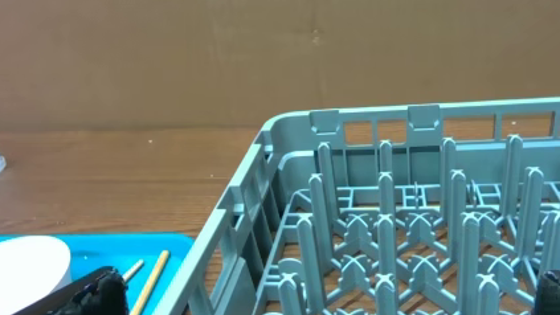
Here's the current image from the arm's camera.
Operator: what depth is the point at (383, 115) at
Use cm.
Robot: 40.1cm
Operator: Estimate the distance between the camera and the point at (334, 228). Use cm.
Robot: 40.7cm
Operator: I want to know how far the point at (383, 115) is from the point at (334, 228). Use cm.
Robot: 11.6cm
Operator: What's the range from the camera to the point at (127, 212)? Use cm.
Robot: 51.1cm
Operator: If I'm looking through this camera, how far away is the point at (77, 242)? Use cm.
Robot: 45.3cm
